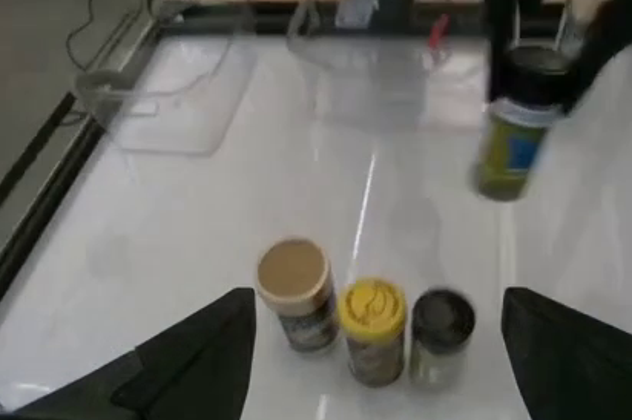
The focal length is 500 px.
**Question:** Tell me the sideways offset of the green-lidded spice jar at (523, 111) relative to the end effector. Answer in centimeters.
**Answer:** 11.0 centimeters to the right

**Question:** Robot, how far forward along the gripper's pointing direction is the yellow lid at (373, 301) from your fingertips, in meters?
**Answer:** 0.219 meters

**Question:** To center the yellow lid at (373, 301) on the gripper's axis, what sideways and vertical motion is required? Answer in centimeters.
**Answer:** 1.6 centimeters to the right, 12.0 centimeters down

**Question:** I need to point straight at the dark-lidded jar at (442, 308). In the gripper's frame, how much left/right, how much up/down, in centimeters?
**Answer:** 6.5 centimeters to the right, 12.3 centimeters down

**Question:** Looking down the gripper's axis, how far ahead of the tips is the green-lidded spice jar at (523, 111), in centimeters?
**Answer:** 22.8 centimeters

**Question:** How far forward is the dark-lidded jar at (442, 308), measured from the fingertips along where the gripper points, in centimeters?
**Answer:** 21.3 centimeters

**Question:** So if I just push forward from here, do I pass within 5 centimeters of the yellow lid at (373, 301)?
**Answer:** nope

